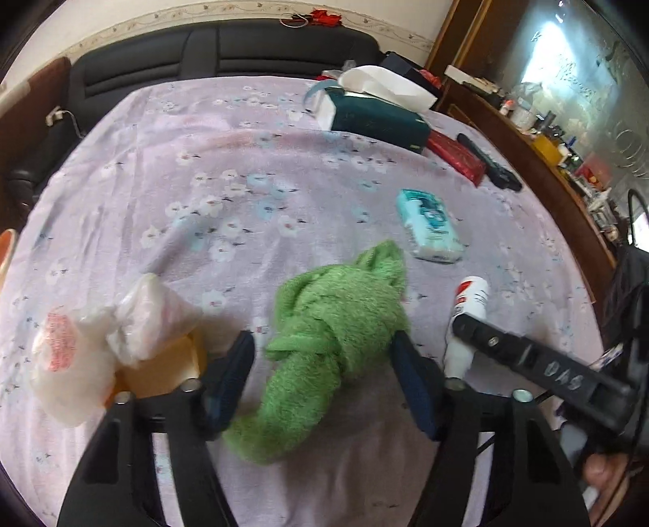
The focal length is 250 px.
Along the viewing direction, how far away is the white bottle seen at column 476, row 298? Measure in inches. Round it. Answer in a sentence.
It's about 7 inches away.
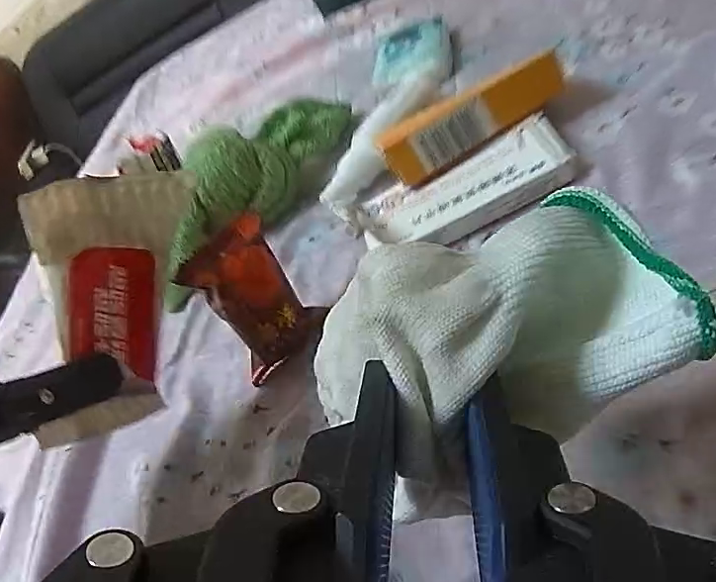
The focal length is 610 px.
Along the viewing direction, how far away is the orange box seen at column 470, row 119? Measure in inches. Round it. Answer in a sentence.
It's about 12 inches away.
